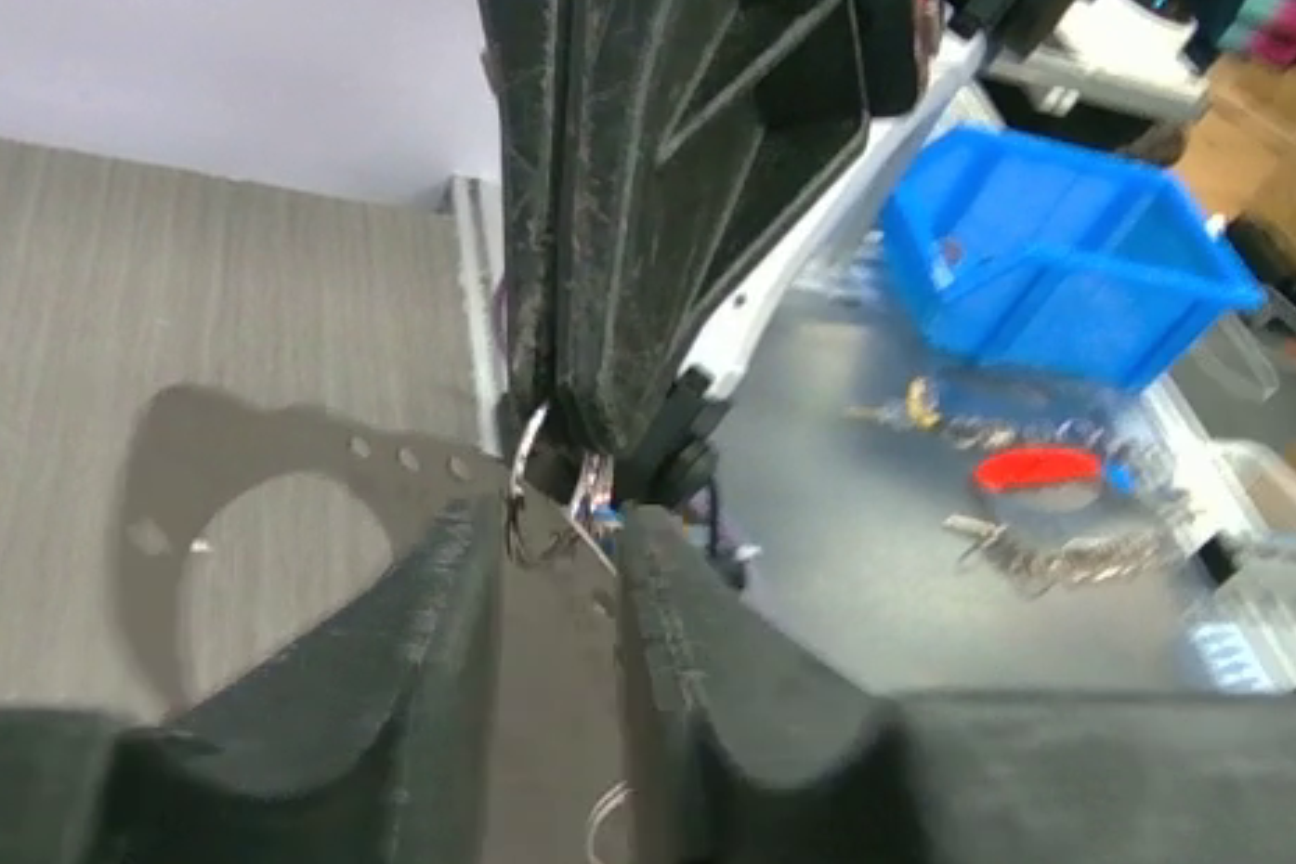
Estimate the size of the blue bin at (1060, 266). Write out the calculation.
Physical size ≈ 27.2 cm
Edge pixels: (881, 219), (1248, 311)
Size in pixels = √((1248 − 881)² + (311 − 219)²) = 378 px
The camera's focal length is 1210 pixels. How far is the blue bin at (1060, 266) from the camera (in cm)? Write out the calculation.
Distance = focal length × physical size ÷ size in pixels = 1210 × 27.2 ÷ 378 = 87.1 cm
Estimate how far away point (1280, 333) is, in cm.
289.6
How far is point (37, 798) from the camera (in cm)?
3.8
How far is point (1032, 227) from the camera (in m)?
0.984
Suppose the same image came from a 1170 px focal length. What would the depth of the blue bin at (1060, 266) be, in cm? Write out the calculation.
Distance = focal length × physical size ÷ size in pixels = 1170 × 27.2 ÷ 378 = 84.2 cm
